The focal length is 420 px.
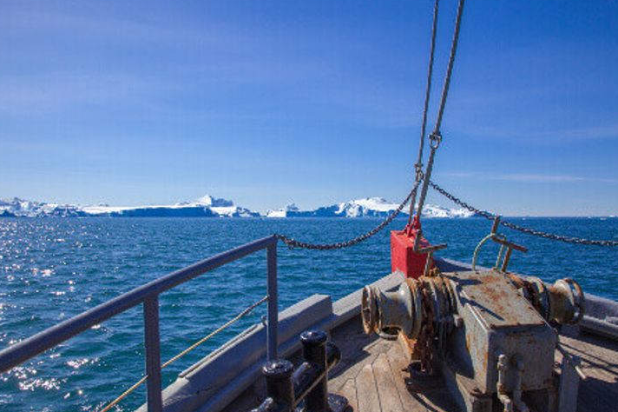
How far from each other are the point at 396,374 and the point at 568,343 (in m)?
2.06

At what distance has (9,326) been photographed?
47.9 ft

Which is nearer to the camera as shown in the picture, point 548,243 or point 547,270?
point 547,270

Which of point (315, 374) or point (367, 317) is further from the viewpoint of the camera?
point (367, 317)

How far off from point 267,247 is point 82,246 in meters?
56.5

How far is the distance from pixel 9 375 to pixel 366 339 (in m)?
9.87

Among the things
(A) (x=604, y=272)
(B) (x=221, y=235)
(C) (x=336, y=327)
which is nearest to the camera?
(C) (x=336, y=327)

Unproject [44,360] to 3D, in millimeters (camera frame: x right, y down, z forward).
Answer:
(-6829, 3989, 10753)

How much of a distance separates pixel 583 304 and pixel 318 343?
2158 millimetres

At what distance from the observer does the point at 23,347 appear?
1.35 metres

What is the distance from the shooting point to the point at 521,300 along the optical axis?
2842 millimetres

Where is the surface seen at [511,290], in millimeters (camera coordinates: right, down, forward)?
(1428, 598, 2938)

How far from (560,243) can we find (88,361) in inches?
2397

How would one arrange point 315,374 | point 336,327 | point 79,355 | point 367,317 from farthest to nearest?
point 79,355 → point 336,327 → point 367,317 → point 315,374

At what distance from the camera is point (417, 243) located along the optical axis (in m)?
3.55

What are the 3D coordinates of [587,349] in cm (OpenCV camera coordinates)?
(277, 144, 416)

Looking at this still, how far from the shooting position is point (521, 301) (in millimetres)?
2833

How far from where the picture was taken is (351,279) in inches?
912

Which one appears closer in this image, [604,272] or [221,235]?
[604,272]

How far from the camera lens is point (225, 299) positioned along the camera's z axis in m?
17.8

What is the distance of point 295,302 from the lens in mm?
16805

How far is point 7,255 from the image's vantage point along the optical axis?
142 feet

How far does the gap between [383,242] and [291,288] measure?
33.9 meters
